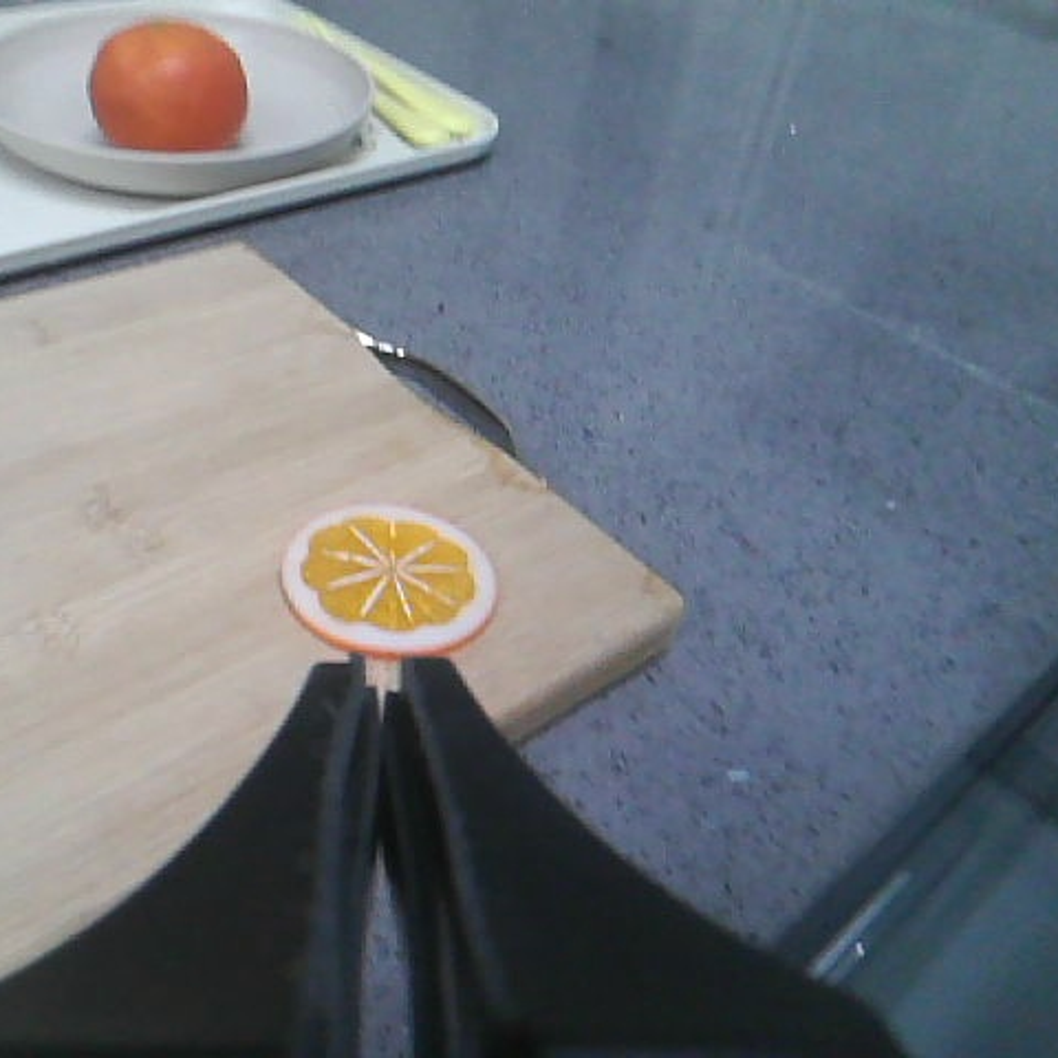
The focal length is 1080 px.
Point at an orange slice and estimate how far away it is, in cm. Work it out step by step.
Pixel: (382, 578)
Endpoints: (283, 581), (494, 581)
Apparent span = 494 - 283 = 211 px
Real span: about 5.7 cm
Depth = focal length * real span / apparent span = 1080 * 5.7 / 211 = 29.2 cm
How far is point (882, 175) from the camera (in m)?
0.579
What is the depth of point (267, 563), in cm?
29.7
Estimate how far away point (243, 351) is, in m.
0.379
